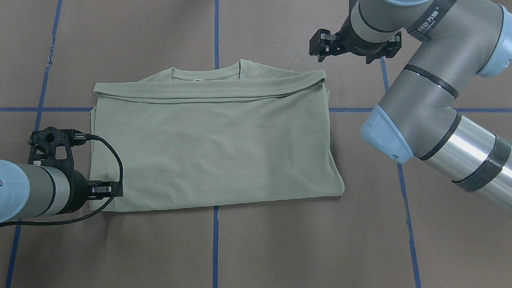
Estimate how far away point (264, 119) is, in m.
0.879
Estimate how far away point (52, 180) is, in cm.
55.4
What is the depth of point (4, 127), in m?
0.883
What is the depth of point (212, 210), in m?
0.817
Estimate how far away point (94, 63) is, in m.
0.936
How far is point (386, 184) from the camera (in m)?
0.840
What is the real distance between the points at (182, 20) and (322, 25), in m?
0.352
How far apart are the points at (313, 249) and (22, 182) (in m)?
0.547
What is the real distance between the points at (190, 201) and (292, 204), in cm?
21.2
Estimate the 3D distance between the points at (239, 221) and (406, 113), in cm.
41.7
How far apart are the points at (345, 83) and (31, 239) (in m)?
0.767
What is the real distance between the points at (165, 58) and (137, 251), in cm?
45.4
